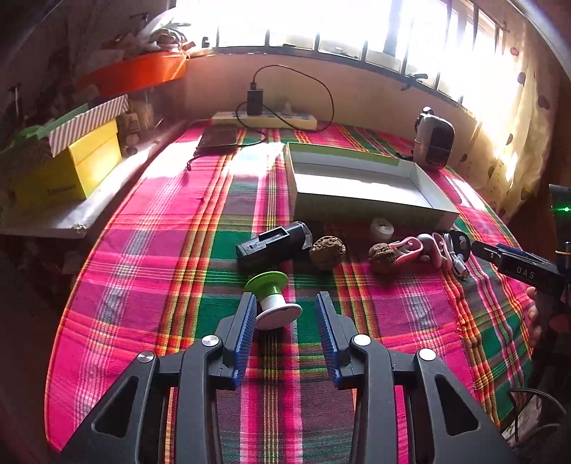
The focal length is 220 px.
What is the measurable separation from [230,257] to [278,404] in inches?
5.17

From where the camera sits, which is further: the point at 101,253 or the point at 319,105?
the point at 319,105

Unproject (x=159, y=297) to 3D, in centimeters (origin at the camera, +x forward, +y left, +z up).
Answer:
(15.9, 10.6, -4.6)

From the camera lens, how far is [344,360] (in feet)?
0.23

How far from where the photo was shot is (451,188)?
0.39 meters

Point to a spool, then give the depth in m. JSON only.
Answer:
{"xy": [273, 299], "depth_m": 0.143}

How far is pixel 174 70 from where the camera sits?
13.95 inches

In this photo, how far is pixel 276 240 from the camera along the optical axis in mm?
187

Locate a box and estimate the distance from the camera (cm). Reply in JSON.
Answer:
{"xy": [371, 210], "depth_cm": 23.5}

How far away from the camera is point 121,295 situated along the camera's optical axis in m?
0.15

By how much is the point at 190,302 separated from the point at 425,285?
0.739ft

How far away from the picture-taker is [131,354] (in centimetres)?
12.0

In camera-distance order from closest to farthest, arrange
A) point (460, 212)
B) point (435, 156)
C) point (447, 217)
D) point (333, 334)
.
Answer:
point (333, 334)
point (447, 217)
point (460, 212)
point (435, 156)

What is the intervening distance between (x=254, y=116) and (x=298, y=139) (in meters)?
0.14

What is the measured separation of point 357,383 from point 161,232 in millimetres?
224

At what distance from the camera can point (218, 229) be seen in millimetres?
221

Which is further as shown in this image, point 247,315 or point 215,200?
point 215,200

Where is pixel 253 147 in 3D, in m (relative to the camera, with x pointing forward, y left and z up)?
(0.376, 0.058, 0.175)

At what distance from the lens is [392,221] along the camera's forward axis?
24.7cm
